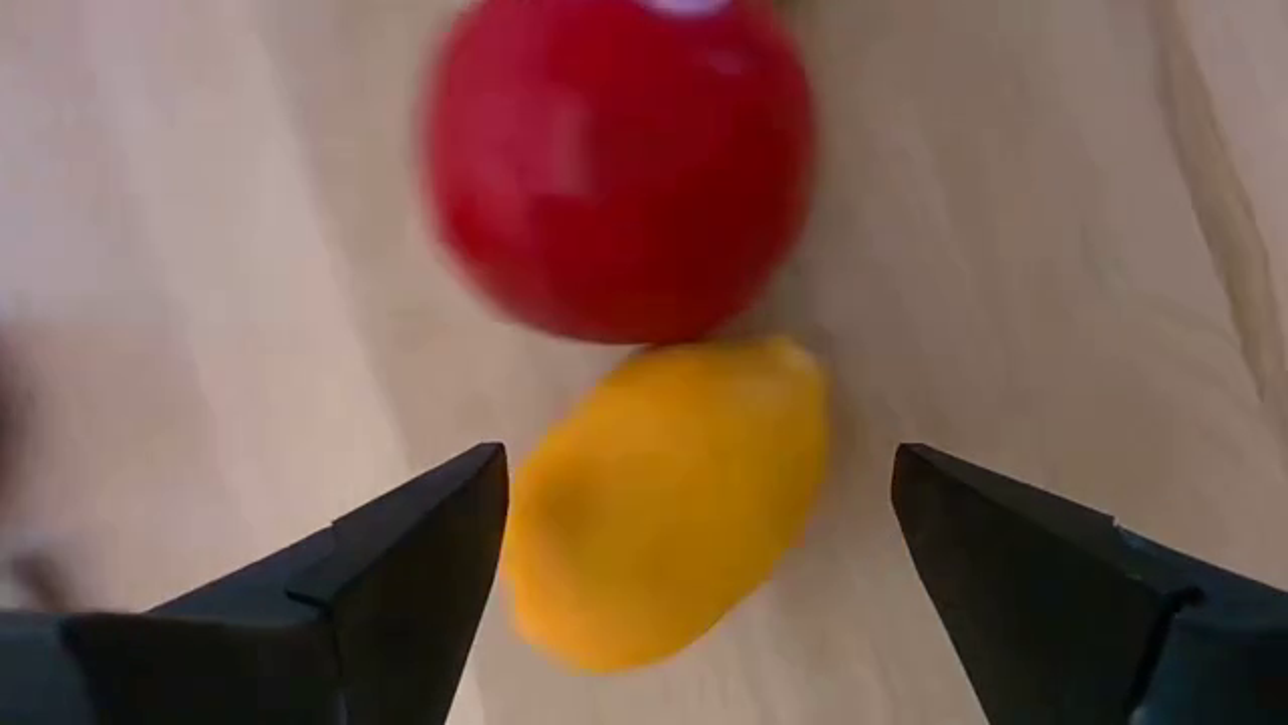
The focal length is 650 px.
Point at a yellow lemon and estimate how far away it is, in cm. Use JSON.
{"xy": [665, 504], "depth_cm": 10.1}
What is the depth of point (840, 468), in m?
0.144
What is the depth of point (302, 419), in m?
0.159
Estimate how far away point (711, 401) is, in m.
0.106
